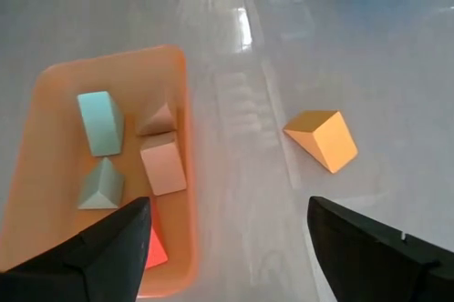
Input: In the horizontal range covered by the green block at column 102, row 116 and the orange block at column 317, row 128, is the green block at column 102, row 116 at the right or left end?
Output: Left.
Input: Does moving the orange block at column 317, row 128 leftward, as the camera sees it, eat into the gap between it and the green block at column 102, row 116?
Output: Yes.
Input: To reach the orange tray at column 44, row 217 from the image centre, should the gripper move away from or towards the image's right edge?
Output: Away from.
